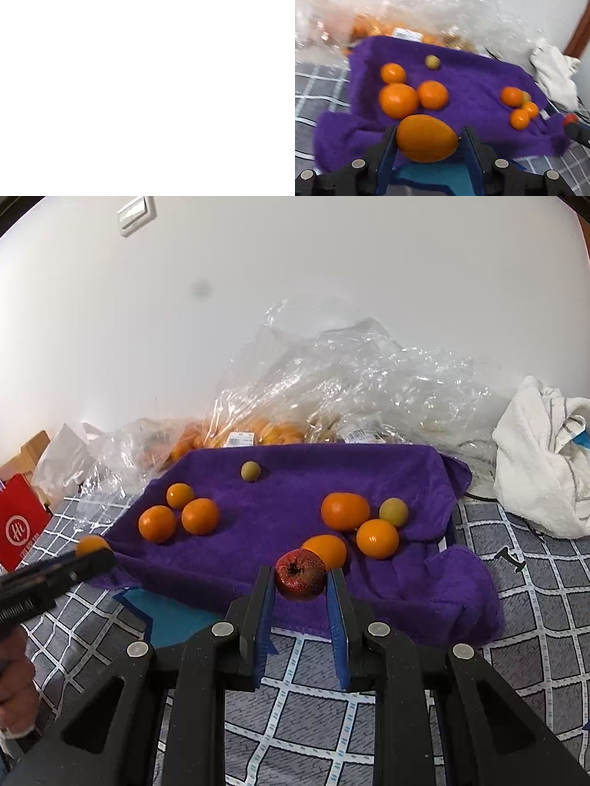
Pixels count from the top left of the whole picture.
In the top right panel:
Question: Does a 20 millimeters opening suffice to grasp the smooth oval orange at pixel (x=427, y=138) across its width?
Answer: no

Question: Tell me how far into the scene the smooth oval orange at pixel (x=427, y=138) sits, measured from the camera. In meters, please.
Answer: Around 0.104 meters.

